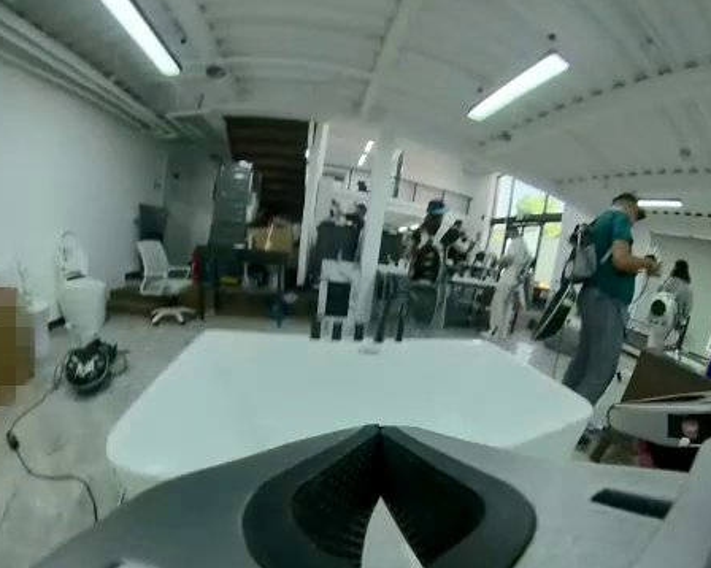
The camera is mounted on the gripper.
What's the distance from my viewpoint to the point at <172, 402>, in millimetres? 509 millimetres
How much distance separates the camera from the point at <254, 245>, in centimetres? 297.4 centimetres
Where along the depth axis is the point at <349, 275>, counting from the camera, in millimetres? 2820 millimetres
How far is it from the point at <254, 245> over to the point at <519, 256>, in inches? 134.3 inches
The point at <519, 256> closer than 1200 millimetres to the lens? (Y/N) N
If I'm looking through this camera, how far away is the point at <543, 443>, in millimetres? 484 millimetres
